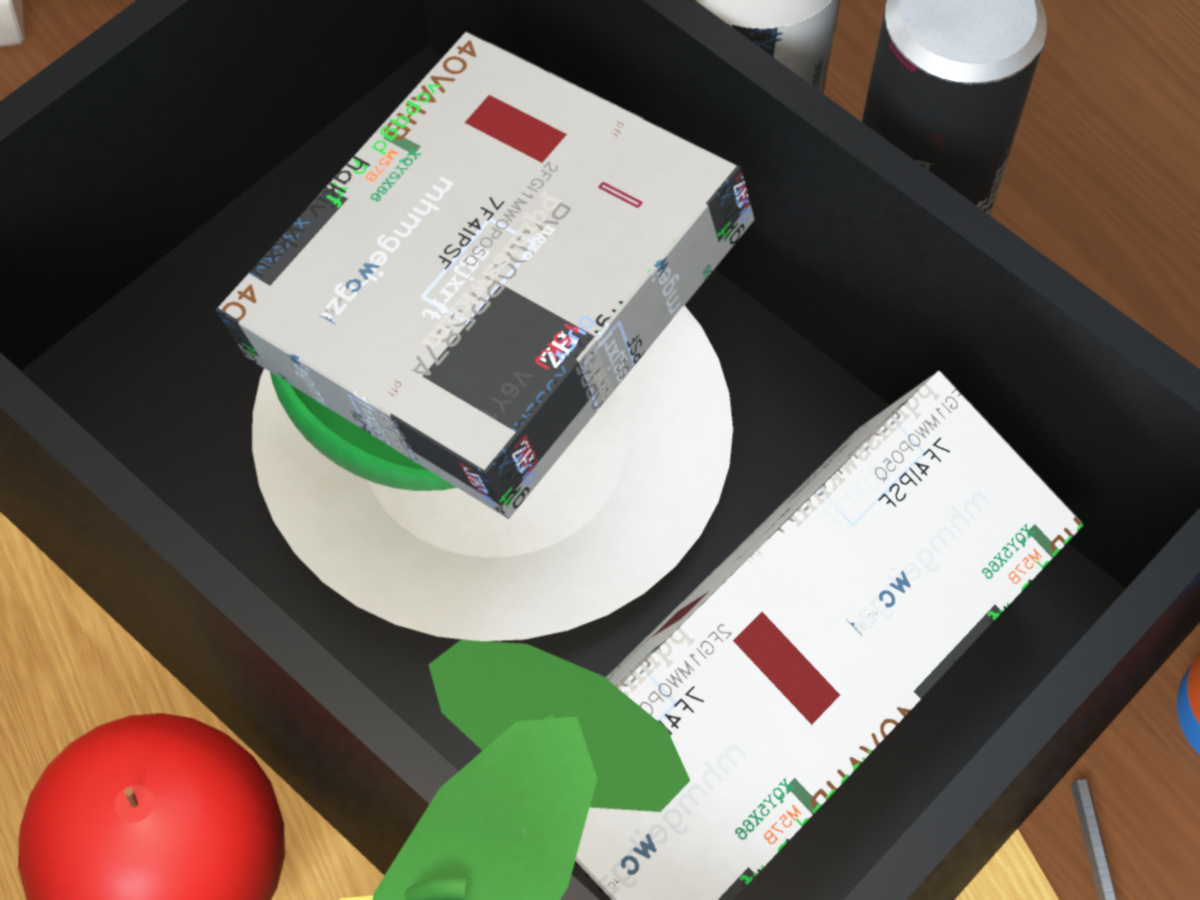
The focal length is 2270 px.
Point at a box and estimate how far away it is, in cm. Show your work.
Position in the image: (489, 269)
Opposite edges: (355, 423), (616, 105)
Span in pixels = √((616 - 355)² + (423 - 105)²) = 411 px
Actual span ≈ 13.3 cm
Depth = focal length · actual span / span in pixels = 2270 · 13.3 / 411 = 73.5 cm
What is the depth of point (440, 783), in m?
0.622
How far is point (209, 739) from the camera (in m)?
0.688
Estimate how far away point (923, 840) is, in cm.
61.8
